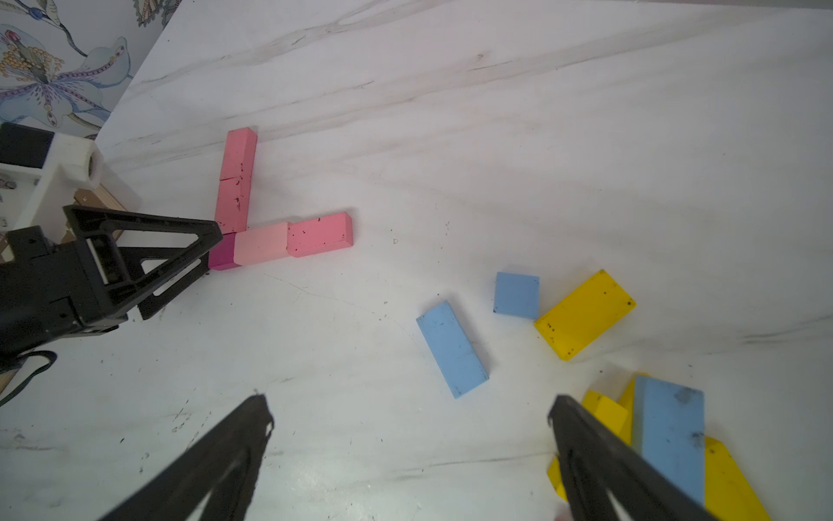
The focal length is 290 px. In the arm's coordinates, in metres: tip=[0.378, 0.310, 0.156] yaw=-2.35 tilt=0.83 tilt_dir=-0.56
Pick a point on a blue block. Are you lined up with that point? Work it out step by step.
Blue block: at (449, 344)
Spot straight below the gripper: (447, 386)
Gap right in the image ≈ 0.002 m
Gap up in the image ≈ 0.028 m
Image right, in the arm's axes = (cos(yaw), sin(yaw)) = (cos(-2.35), sin(-2.35)) = (-0.703, -0.711)
Image up, in the arm's axes = (-sin(yaw), cos(yaw)) = (0.711, -0.703)
Move = gap right * image right + gap up * image up = 0.002 * (-0.703, -0.711) + 0.028 * (0.711, -0.703) = (0.019, -0.021) m
Goal = tip + move = (0.378, 0.310) + (0.019, -0.021) = (0.397, 0.289) m
Length of the move = sqrt(0.019^2 + (-0.021)^2) = 0.028 m
Lined up (within 0.02 m)? 0.028 >= 0.02, so no
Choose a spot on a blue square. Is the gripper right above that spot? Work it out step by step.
Blue square: at (516, 288)
Spot straight below the gripper: (447, 386)
Gap right in the image ≈ 0.054 m
Gap up in the image ≈ 0.065 m
Image right, in the arm's axes = (cos(yaw), sin(yaw)) = (cos(-2.35), sin(-2.35)) = (-0.703, -0.711)
Image up, in the arm's axes = (-sin(yaw), cos(yaw)) = (0.711, -0.703)
Move = gap right * image right + gap up * image up = 0.054 * (-0.703, -0.711) + 0.065 * (0.711, -0.703) = (0.008, -0.084) m
Goal = tip + move = (0.378, 0.310) + (0.008, -0.084) = (0.386, 0.226) m
Length of the move = sqrt(0.008^2 + (-0.084)^2) = 0.084 m
Lined up (within 0.02 m)? 0.084 >= 0.02, so no
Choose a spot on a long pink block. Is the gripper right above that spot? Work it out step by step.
Long pink block: at (325, 234)
Spot straight below the gripper: (447, 386)
Gap right in the image ≈ -0.107 m
Gap up in the image ≈ 0.119 m
Image right, in the arm's axes = (cos(yaw), sin(yaw)) = (cos(-2.35), sin(-2.35)) = (-0.703, -0.711)
Image up, in the arm's axes = (-sin(yaw), cos(yaw)) = (0.711, -0.703)
Move = gap right * image right + gap up * image up = -0.107 * (-0.703, -0.711) + 0.119 * (0.711, -0.703) = (0.160, -0.008) m
Goal = tip + move = (0.378, 0.310) + (0.160, -0.008) = (0.538, 0.302) m
Length of the move = sqrt(0.160^2 + (-0.008)^2) = 0.160 m
Lined up (within 0.02 m)? 0.160 >= 0.02, so no
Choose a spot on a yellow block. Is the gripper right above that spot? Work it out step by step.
Yellow block: at (600, 302)
Spot straight below the gripper: (447, 386)
Gap right in the image ≈ 0.109 m
Gap up in the image ≈ 0.054 m
Image right, in the arm's axes = (cos(yaw), sin(yaw)) = (cos(-2.35), sin(-2.35)) = (-0.703, -0.711)
Image up, in the arm's axes = (-sin(yaw), cos(yaw)) = (0.711, -0.703)
Move = gap right * image right + gap up * image up = 0.109 * (-0.703, -0.711) + 0.054 * (0.711, -0.703) = (-0.038, -0.115) m
Goal = tip + move = (0.378, 0.310) + (-0.038, -0.115) = (0.340, 0.195) m
Length of the move = sqrt((-0.038)^2 + (-0.115)^2) = 0.121 m
Lined up (within 0.02 m)? 0.121 >= 0.02, so no
